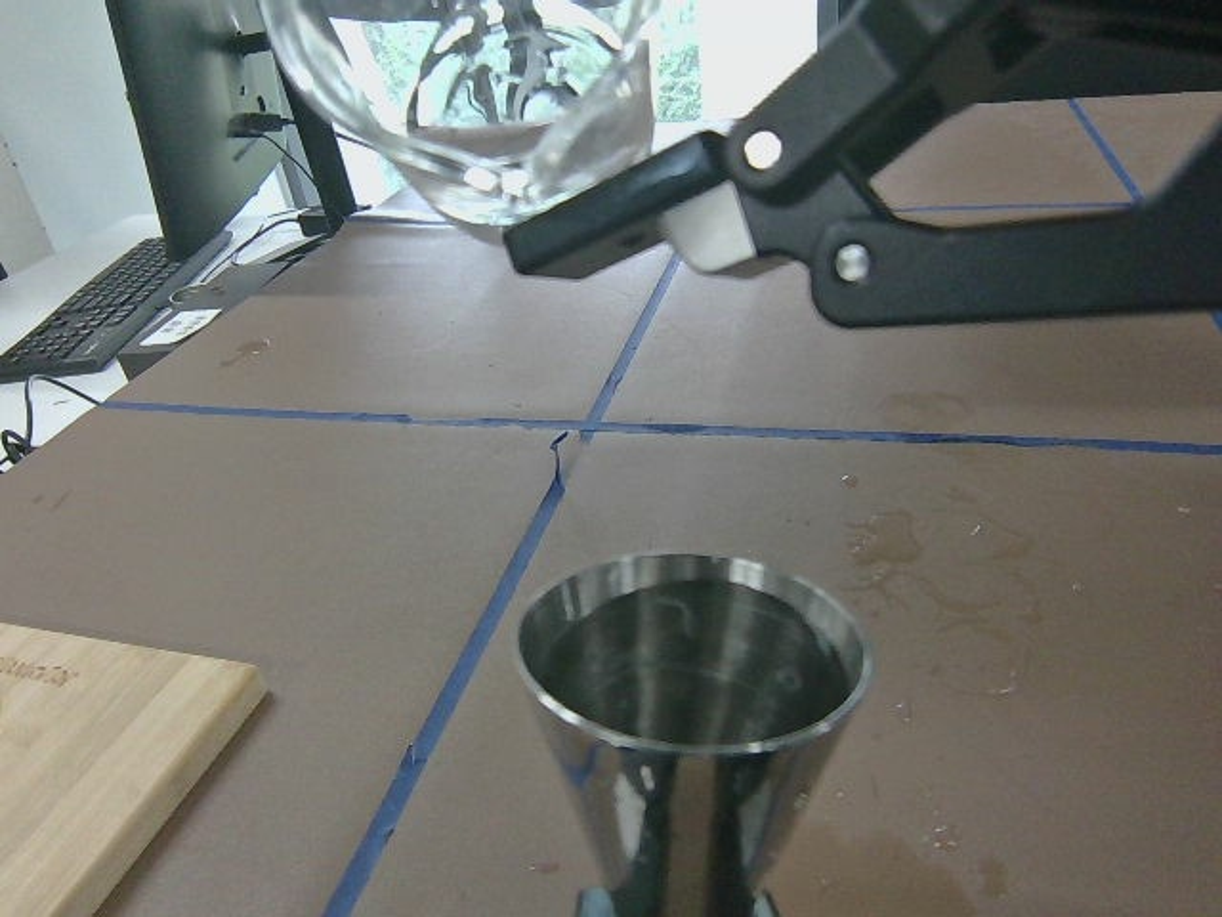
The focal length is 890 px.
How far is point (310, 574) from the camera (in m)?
0.479
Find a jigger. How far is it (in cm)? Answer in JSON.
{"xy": [697, 682], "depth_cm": 14.0}
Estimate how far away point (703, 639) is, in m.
0.140
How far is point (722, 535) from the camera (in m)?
0.464
